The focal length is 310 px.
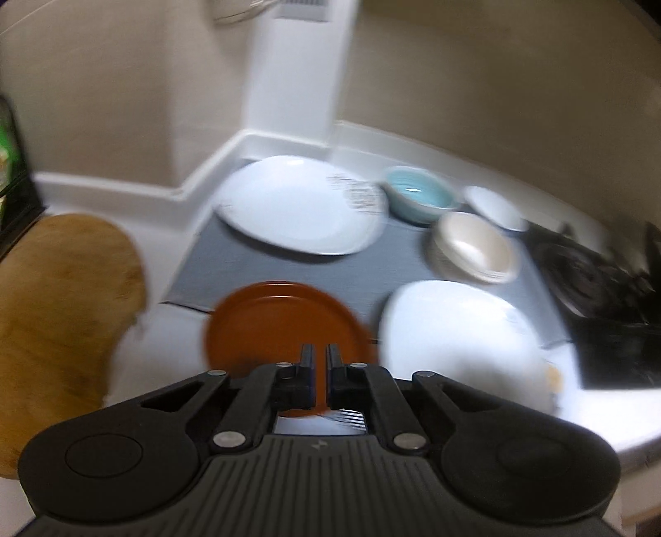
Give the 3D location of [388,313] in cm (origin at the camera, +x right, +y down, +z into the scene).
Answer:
(6.7, 3.5, 28.6)

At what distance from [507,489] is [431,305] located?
30.0 cm

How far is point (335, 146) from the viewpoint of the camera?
0.601 metres

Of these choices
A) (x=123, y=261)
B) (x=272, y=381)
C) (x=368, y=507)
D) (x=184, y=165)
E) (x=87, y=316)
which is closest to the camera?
(x=368, y=507)

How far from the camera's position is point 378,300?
338mm

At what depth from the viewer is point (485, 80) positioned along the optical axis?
1.540 feet

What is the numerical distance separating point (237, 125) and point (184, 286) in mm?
305

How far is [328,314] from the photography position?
0.301 m

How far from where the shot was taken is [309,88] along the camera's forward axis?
438mm

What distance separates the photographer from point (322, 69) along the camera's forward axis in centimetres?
41.0

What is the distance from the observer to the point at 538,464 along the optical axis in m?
0.042

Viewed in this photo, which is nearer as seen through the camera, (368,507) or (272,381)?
(368,507)

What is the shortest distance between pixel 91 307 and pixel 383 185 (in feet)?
1.409

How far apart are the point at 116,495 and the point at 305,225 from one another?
14.67 inches

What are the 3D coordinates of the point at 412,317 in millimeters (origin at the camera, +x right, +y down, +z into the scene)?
(97, 42, 305)

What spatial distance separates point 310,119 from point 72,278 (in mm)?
436

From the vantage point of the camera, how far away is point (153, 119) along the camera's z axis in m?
0.283

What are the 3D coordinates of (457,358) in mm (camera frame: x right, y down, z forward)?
(147, 87, 294)

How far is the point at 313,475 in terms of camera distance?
0.161 feet

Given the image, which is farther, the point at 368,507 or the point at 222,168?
the point at 222,168

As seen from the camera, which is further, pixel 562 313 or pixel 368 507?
pixel 562 313

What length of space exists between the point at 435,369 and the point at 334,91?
1.428ft

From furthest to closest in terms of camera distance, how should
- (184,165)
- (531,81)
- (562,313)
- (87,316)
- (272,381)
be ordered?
(531,81) > (562,313) > (184,165) > (87,316) > (272,381)
